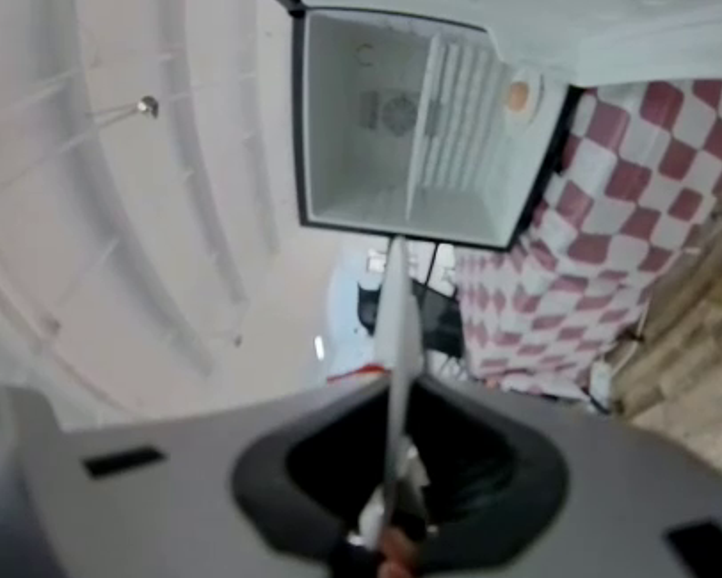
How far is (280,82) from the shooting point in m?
2.78

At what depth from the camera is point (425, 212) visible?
0.55m

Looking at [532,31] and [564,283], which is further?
[564,283]

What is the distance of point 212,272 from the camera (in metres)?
3.81

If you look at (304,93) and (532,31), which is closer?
(532,31)

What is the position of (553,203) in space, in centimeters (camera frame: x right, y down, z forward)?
(34.5, -14.7, 38.7)

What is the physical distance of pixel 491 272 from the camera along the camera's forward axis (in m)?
0.66

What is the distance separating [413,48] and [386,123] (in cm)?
17.4

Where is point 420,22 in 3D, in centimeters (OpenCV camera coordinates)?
(6.8, -36.3, 25.2)

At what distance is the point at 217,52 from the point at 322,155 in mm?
3358

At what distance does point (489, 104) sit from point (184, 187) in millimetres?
3545

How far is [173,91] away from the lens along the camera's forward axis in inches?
79.90

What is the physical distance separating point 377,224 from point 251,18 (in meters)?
3.67

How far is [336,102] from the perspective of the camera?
0.47m

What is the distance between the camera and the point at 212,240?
3653 millimetres

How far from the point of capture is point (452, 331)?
4.248 feet

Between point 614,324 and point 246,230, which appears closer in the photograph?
point 614,324

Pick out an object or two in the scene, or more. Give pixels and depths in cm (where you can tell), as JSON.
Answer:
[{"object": "plate", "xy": [393, 329]}, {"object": "fridge", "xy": [417, 128], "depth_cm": 51.0}]
